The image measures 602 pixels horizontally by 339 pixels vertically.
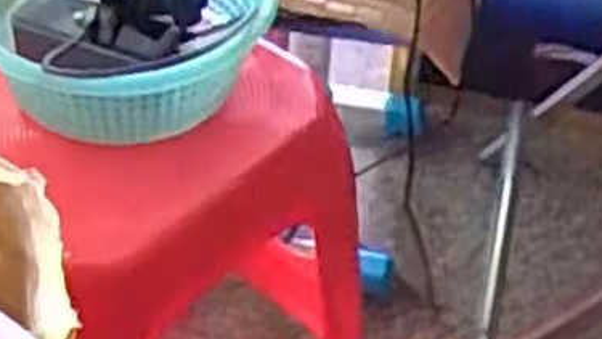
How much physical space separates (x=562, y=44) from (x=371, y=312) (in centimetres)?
45.4

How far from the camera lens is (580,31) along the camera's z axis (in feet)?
4.992

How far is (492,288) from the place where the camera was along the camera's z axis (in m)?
1.466

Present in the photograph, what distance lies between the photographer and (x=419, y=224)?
140.6 cm

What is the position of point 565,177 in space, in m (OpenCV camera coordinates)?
(0.347, 0.011, 1.565)

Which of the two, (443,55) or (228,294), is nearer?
(443,55)

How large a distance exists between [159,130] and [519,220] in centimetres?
75.6

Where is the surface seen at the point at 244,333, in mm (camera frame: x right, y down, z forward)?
(-65, 189, 1337)

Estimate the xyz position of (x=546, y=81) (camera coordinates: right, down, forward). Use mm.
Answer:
(327, -118, 1586)

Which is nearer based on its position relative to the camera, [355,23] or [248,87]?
[248,87]

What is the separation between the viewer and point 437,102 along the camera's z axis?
5.204 ft

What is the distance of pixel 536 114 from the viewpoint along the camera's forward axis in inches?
61.43

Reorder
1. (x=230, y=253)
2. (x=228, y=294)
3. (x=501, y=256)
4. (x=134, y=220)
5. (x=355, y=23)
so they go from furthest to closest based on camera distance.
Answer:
1. (x=501, y=256)
2. (x=228, y=294)
3. (x=355, y=23)
4. (x=230, y=253)
5. (x=134, y=220)

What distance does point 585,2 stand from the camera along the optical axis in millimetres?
1487

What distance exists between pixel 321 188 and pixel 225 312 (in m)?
0.422

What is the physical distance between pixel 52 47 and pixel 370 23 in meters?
0.367

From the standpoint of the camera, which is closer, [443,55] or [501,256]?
[443,55]

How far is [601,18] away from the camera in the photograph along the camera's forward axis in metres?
1.496

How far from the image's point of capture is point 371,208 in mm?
1575

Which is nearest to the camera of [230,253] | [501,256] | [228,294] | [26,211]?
[26,211]

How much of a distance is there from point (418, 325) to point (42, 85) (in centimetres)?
68.8

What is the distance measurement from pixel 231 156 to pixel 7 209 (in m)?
0.256

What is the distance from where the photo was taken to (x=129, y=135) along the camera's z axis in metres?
0.901
